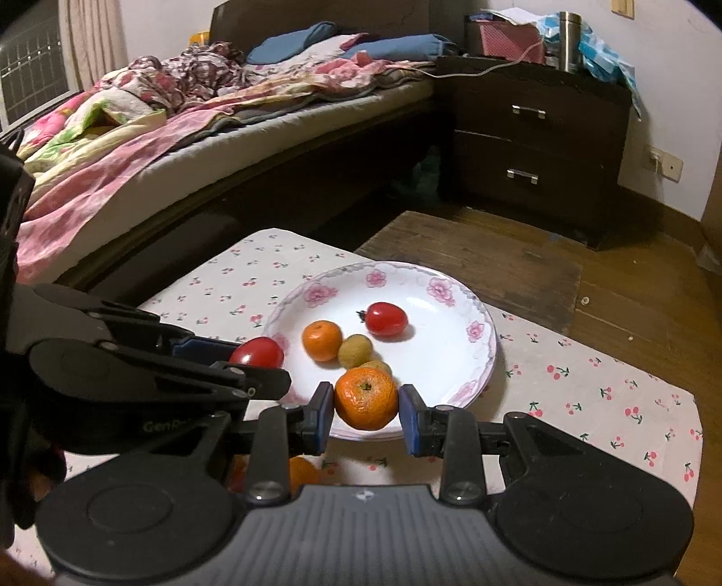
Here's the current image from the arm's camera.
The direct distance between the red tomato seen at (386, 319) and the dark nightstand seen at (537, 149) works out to 81 centimeters.
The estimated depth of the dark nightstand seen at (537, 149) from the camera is 76 centimeters.
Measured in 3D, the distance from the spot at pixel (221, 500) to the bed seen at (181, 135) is 48 centimeters.
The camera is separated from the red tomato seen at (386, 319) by 28 centimeters.
